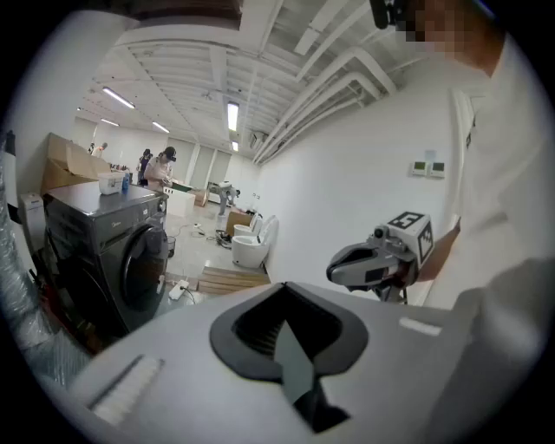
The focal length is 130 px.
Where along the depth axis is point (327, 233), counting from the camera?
About 1216 millimeters.
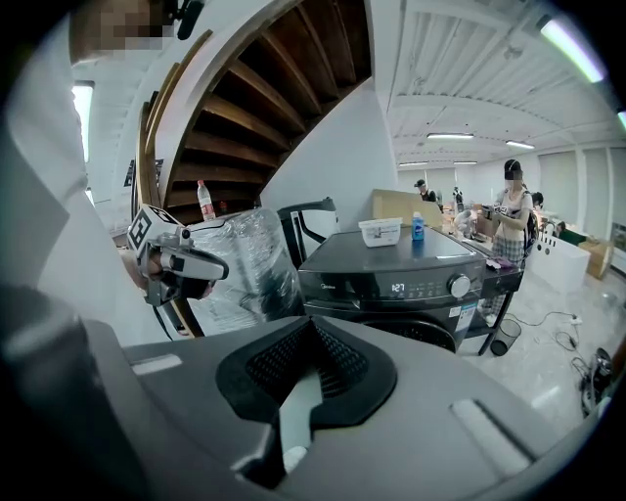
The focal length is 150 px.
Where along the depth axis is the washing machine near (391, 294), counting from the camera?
About 375 millimeters.
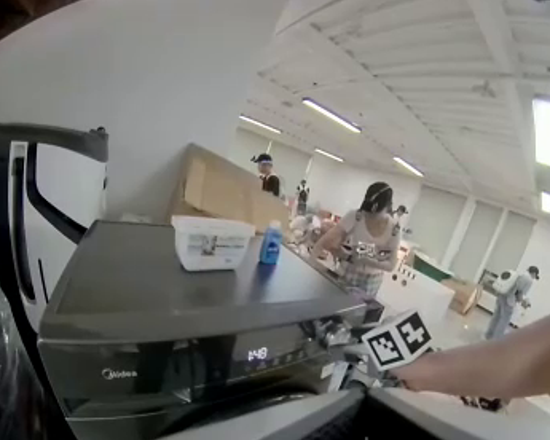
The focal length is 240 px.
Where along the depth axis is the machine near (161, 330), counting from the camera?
About 309 millimeters.
